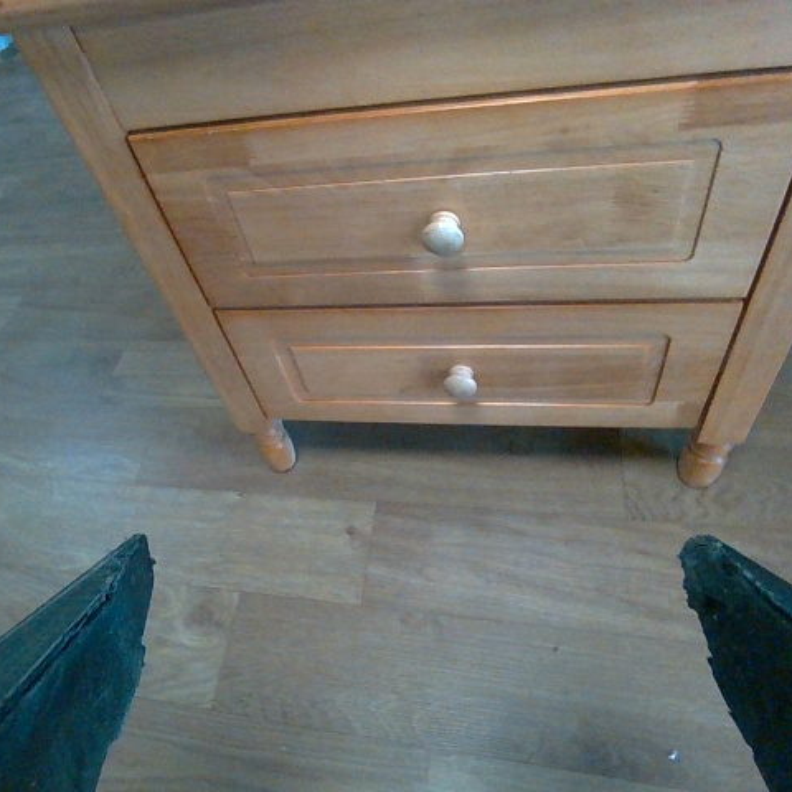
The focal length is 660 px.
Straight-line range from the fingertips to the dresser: 0.325m.
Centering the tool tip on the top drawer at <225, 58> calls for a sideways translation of 0.075m left.
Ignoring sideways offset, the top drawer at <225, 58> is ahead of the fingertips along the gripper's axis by 0.307m.
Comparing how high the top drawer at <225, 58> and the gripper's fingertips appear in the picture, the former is higher.
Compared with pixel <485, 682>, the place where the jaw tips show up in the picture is higher.
